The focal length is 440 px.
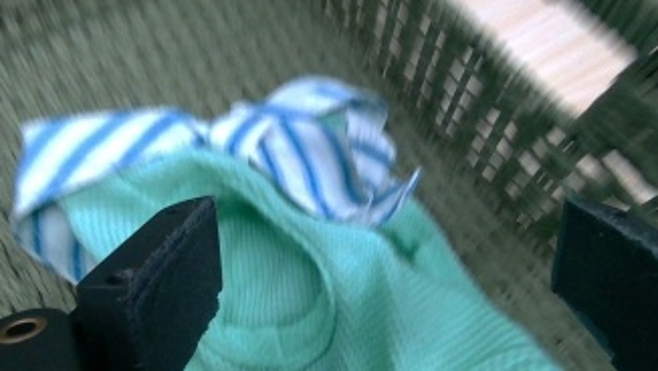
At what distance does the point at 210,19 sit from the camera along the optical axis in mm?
238

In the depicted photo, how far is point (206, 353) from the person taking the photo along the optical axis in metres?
0.155

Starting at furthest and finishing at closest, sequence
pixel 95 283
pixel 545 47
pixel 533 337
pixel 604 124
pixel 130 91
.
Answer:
1. pixel 545 47
2. pixel 130 91
3. pixel 533 337
4. pixel 604 124
5. pixel 95 283

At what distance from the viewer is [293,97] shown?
0.206 meters

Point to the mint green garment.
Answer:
(346, 355)

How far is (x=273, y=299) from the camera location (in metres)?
0.159

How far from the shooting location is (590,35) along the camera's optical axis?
0.808 feet

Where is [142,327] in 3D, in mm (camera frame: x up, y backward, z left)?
(-22, -67, 28)

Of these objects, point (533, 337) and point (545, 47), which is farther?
point (545, 47)

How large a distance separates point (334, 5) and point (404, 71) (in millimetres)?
57

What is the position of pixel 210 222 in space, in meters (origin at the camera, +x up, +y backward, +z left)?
(-0.008, -0.095, 0.025)

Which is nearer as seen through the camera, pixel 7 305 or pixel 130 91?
pixel 7 305

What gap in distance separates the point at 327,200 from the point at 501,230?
0.259ft

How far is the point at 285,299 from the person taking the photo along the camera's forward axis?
0.520 feet

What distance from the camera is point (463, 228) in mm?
188

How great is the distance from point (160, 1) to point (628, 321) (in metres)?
0.254

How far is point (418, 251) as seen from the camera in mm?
173

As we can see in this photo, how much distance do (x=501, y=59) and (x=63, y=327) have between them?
14.4 cm
